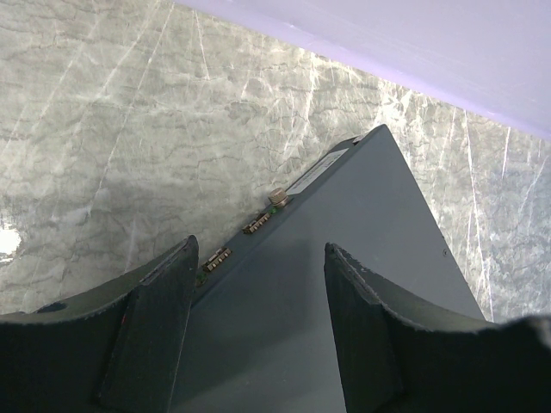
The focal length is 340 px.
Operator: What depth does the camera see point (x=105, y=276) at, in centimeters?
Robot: approx. 16.0 cm
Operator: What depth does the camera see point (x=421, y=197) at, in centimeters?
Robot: approx. 21.8 cm
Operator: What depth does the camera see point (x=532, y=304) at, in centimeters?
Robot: approx. 38.9 cm
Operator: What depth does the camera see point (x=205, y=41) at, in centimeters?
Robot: approx. 19.4 cm
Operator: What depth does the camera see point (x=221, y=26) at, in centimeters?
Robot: approx. 20.0 cm
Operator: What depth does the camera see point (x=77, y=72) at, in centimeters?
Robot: approx. 15.9 cm
